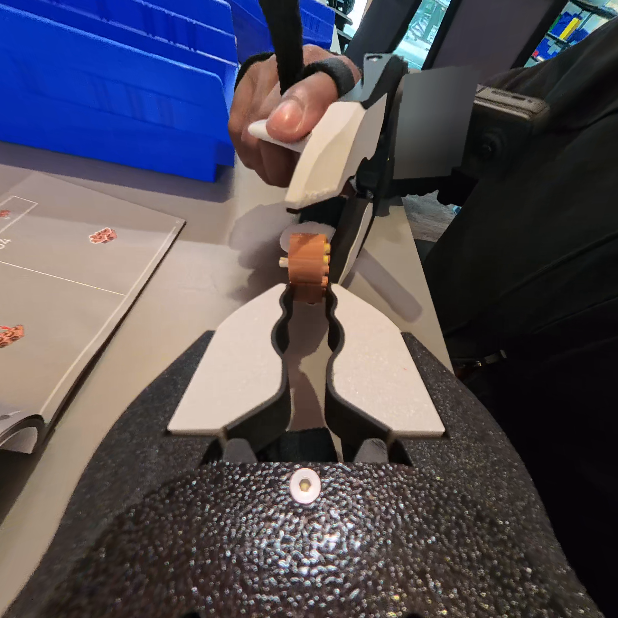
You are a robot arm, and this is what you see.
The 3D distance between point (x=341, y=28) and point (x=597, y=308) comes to 2419 mm.
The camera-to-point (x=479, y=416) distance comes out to 66 mm.
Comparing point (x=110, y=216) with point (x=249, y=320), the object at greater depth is point (x=110, y=216).
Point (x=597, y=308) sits 187 mm from the camera.
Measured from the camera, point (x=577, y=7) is 3706 mm away.
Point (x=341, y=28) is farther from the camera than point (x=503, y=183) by 1446 mm.
